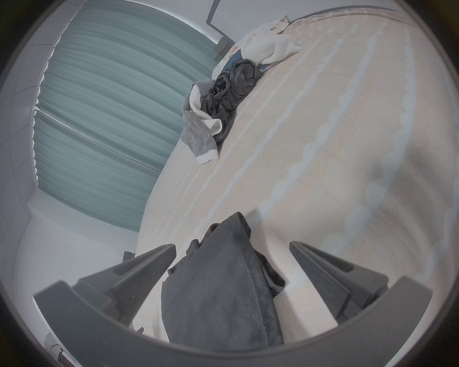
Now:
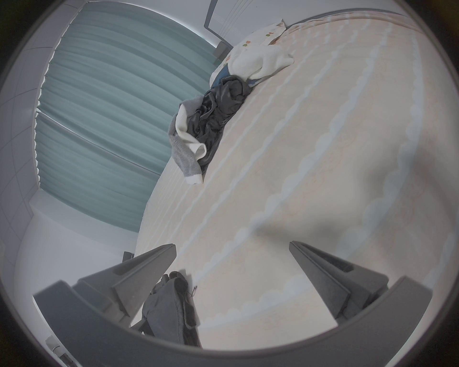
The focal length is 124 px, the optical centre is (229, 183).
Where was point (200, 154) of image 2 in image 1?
[216, 130]
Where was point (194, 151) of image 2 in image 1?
[210, 127]
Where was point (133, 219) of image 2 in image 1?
[134, 219]
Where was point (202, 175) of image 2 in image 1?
[218, 151]
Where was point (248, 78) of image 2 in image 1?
[259, 63]
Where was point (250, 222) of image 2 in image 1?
[288, 174]
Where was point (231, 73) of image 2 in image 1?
[243, 57]
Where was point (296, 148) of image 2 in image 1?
[322, 106]
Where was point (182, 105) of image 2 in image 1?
[195, 85]
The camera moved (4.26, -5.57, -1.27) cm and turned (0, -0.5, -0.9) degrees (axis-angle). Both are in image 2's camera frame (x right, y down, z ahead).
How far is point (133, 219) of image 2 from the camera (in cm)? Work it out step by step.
Match in image 1: (134, 219)
Lens distortion: too large to triangulate
Depth ≈ 194.4 cm
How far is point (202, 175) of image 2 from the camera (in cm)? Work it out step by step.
Match in image 1: (218, 151)
Lens distortion: small
Corrected for the turn = (218, 151) rotated by (0, 0.5, 0.9) degrees = (220, 151)
Disparity in y = 151 − 175 = -24 px
Pixels from centre = 151 − 183 = -32 px
Depth = (focal length × move down − pixels from centre × move ahead) ÷ disparity = (124 × (-5.57) − (-32) × (-1.27)) ÷ (-24) = (-690.68 − 40.64) ÷ (-24) = -731.32 ÷ (-24) = 30.5 cm
